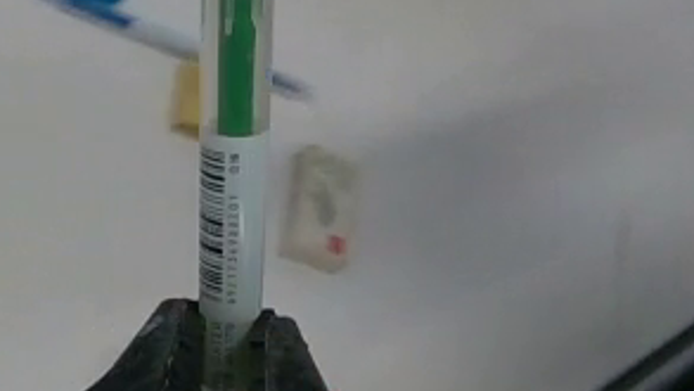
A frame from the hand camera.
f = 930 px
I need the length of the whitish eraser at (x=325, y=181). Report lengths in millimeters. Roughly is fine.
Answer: 58 mm
